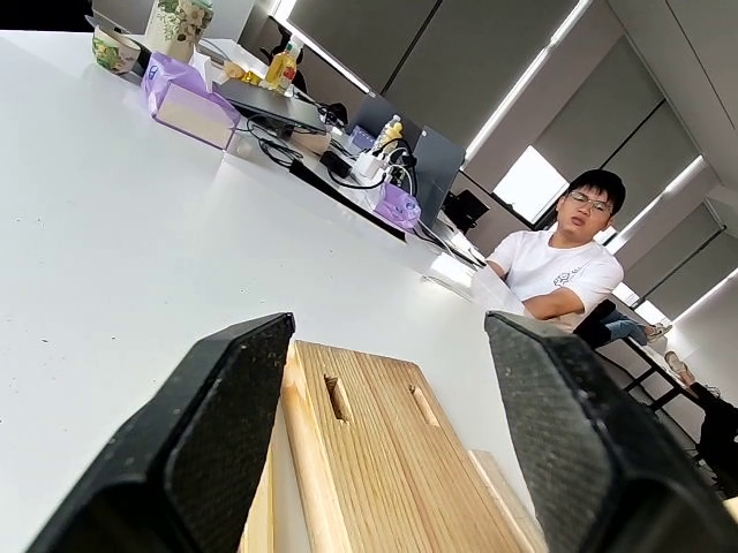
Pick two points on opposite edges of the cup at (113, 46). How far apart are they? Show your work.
Actual size ≈ 4.9 cm
Edge pixels: (104, 66), (120, 34)
Size in the image = √((120 − 104)² + (66 − 34)²) = 36 px
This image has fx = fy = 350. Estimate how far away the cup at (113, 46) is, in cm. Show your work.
Depth = focal length × actual size / size in the image = 350 × 4.9 / 36 = 47.6 cm
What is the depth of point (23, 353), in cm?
16.2
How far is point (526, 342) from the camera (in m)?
0.077
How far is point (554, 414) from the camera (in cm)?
6.4
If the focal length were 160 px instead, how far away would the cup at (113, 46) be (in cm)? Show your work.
Depth = focal length × actual size / size in the image = 160 × 4.9 / 36 = 21.8 cm
